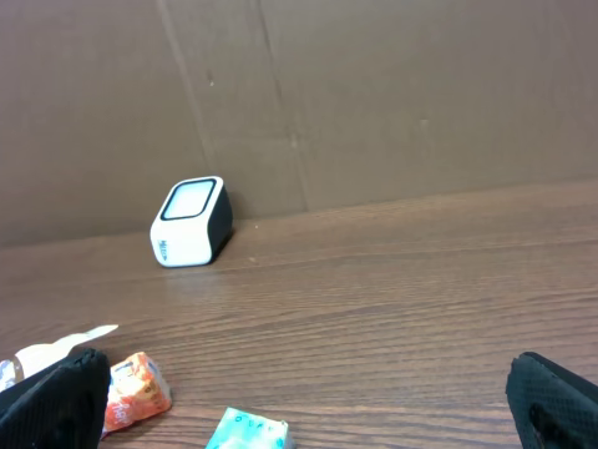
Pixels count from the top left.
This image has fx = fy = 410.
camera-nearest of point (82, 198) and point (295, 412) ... Point (295, 412).
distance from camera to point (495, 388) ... 28.7 cm.
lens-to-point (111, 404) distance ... 31.5 cm.
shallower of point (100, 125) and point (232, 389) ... Point (232, 389).
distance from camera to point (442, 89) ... 54.0 cm.
